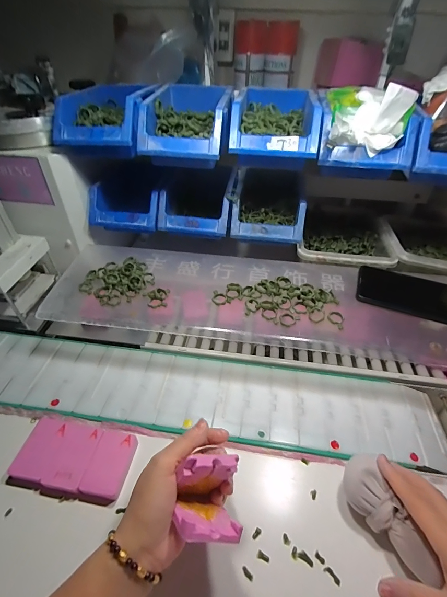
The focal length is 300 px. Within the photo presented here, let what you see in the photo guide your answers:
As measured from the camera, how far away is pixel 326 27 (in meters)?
0.670

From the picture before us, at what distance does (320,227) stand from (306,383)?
318mm

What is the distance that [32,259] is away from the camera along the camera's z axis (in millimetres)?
525

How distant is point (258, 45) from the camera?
2.038 feet

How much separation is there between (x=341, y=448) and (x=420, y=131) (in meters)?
0.426

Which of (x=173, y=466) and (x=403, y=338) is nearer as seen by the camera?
(x=173, y=466)

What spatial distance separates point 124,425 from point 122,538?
16.5cm

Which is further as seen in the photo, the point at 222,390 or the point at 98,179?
the point at 98,179

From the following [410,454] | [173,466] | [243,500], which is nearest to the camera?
[173,466]

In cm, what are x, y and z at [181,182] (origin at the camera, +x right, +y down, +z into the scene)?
(-8.0, -21.9, 57.2)

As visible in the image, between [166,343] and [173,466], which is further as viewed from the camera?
[166,343]

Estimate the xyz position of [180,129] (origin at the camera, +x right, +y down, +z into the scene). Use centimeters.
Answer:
(-6.7, -26.6, 47.5)

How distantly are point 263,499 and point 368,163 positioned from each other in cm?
44.6

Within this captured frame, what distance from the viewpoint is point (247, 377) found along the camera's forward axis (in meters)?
0.454

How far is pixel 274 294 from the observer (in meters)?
0.446

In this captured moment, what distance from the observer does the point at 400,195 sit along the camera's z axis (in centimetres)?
59.3

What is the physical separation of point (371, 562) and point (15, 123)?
73.8 cm

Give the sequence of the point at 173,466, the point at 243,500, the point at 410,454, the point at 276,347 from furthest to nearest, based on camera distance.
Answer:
the point at 276,347, the point at 410,454, the point at 243,500, the point at 173,466

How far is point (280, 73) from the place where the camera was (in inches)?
24.98

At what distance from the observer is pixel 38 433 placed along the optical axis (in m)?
0.379

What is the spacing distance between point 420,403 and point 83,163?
649mm

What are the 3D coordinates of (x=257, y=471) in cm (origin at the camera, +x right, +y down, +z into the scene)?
(4.2, 21.0, 36.7)

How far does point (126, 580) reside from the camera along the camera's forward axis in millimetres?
240
